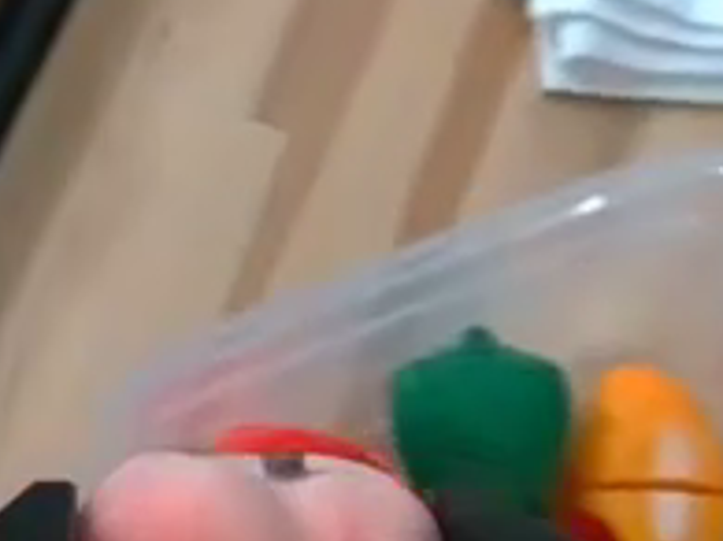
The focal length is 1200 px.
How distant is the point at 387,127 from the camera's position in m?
0.38

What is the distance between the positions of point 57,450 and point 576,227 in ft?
0.55

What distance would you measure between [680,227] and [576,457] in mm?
86

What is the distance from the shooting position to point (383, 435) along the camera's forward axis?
350 millimetres

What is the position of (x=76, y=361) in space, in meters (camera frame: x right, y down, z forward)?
(-0.086, 0.027, 0.354)

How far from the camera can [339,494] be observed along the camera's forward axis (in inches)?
3.80

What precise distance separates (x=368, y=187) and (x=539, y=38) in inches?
2.86

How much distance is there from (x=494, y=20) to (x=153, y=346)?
15.1 centimetres

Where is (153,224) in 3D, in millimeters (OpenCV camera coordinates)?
(-65, -14, 370)

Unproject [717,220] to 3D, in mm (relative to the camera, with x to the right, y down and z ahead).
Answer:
(103, -14, 379)

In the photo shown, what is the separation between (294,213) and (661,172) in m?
0.11

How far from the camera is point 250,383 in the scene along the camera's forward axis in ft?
1.16

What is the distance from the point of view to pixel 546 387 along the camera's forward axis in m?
0.32

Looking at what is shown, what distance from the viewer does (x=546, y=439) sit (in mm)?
317

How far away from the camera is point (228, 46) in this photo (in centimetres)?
39.1

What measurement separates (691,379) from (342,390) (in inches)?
3.92

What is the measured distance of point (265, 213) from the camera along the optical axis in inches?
14.65

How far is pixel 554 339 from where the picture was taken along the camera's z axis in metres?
0.36
